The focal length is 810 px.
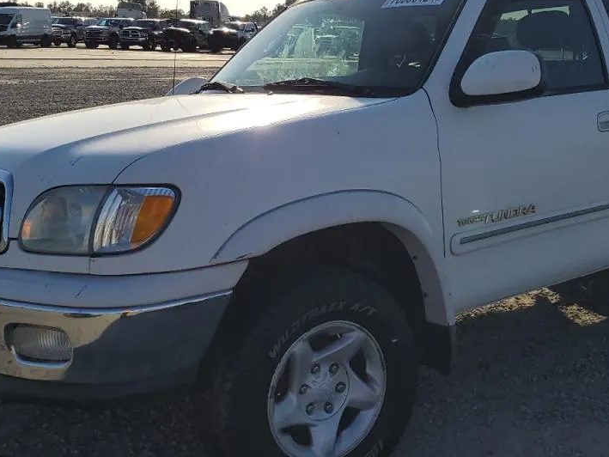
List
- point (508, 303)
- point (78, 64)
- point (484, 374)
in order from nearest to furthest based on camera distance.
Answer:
point (484, 374)
point (508, 303)
point (78, 64)

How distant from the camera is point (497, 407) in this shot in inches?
148

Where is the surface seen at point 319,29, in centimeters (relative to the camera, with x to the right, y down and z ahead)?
(8, -99, 401)

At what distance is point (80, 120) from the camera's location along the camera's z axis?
337 centimetres

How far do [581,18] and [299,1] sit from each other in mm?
1557

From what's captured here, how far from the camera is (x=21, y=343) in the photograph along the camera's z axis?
8.79 ft

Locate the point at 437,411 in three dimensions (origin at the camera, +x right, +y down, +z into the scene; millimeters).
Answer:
(615, 844, 3728)

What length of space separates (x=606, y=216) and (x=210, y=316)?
2.12 meters

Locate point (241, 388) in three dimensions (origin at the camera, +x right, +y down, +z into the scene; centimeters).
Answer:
(-20, 52, 271)

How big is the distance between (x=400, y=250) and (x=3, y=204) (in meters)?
1.45

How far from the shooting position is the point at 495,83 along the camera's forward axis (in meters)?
3.14

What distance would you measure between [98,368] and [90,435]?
109 cm

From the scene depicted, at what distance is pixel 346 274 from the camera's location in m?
2.94

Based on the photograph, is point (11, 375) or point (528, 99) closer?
point (11, 375)

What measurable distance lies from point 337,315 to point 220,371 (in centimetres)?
45

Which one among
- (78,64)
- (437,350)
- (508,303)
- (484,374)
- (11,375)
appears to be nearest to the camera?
(11,375)

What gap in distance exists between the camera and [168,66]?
30.1 metres

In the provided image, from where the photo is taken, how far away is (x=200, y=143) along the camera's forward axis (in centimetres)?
272

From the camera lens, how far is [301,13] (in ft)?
14.1

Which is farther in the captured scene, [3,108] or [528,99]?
[3,108]

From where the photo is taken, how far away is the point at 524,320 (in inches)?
191

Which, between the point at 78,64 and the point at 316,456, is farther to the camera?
the point at 78,64

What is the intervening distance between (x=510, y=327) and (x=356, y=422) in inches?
77.1
